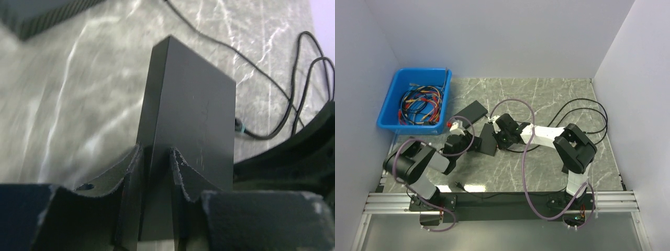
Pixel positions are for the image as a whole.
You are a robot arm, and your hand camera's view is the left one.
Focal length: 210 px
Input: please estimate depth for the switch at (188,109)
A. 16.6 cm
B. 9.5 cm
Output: A. 16.6 cm
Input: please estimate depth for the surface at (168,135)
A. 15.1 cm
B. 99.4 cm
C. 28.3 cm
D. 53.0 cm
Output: A. 15.1 cm
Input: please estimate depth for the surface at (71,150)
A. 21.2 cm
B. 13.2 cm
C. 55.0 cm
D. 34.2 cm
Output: B. 13.2 cm
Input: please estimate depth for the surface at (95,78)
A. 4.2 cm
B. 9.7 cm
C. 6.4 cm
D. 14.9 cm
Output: D. 14.9 cm
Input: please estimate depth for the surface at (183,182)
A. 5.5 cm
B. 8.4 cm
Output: B. 8.4 cm
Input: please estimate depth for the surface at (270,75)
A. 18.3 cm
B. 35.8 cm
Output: B. 35.8 cm
